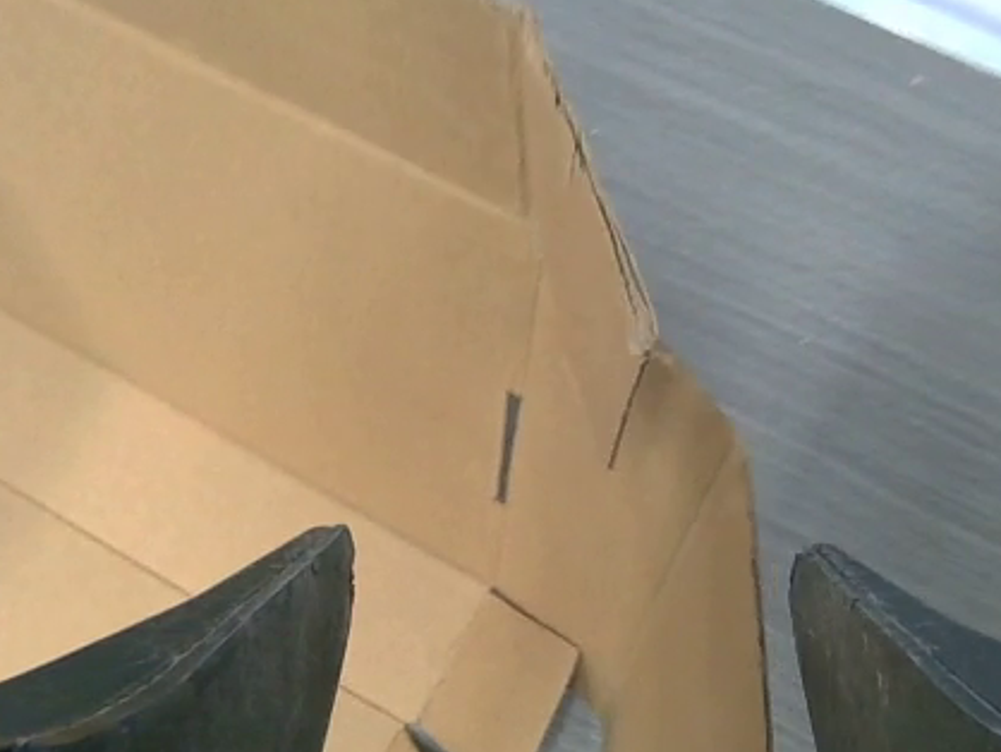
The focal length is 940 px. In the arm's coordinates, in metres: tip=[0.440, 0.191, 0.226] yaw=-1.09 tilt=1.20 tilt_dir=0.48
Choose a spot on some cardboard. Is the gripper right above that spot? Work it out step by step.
Cardboard: at (216, 235)
Spot straight below the gripper: (578, 661)
Gap right in the picture ≈ -0.103 m
Gap up in the picture ≈ 0.108 m
Picture right, in the arm's axes = (cos(yaw), sin(yaw)) = (cos(-1.09), sin(-1.09)) = (0.462, -0.887)
Picture up, in the arm's axes = (-sin(yaw), cos(yaw)) = (0.887, 0.462)
Move = gap right × picture right + gap up × picture up = -0.103 × (0.462, -0.887) + 0.108 × (0.887, 0.462) = (0.048, 0.141) m
New position = tip + move = (0.440, 0.191) + (0.048, 0.141) = (0.488, 0.332) m
Distance to move = √(0.048² + 0.141²) = 0.149 m
Lined up (within 0.02 m)? 0.149 ≥ 0.02, so no
